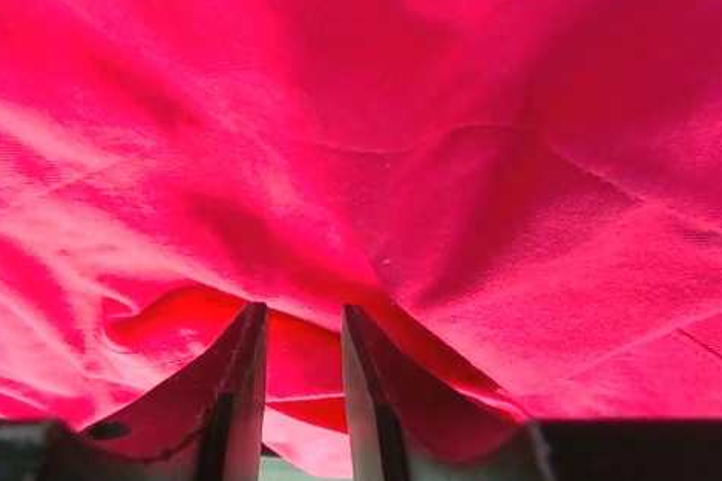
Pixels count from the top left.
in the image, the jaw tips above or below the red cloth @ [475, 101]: below
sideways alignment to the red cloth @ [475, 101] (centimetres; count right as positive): 3.1
